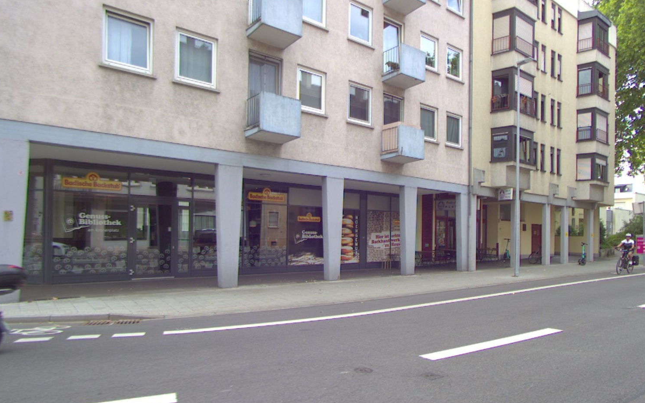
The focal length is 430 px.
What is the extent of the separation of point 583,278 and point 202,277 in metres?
13.2

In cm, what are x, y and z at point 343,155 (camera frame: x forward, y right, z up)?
(1495, 74, 151)

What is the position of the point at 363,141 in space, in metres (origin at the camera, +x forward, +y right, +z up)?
(15.49, 1.47, 2.06)

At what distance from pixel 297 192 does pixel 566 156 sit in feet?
58.1

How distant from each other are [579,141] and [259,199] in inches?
783

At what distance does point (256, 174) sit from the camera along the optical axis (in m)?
15.8

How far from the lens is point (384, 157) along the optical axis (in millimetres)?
16114

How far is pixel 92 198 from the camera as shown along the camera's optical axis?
20097 millimetres

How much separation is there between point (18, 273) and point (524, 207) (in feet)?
89.9

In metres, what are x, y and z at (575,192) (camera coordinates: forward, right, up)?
(25.78, 15.39, 0.53)

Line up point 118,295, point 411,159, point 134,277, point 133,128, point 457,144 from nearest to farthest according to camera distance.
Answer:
point 118,295, point 133,128, point 134,277, point 411,159, point 457,144

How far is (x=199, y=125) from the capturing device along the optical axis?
11.8 m

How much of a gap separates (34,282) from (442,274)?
13.3 metres

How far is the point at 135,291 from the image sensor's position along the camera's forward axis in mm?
10664

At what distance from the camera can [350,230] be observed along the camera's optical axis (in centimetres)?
1888

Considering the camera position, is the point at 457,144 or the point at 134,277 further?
the point at 457,144

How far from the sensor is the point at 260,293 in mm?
10842

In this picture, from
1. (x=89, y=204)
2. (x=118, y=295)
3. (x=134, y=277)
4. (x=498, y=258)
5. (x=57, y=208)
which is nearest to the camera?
(x=118, y=295)

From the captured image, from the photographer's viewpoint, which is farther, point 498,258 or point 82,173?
point 498,258

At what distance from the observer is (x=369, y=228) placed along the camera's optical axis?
1965 centimetres

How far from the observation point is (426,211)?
2209 cm

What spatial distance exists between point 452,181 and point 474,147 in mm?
2170

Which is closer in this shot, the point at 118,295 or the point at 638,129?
the point at 118,295
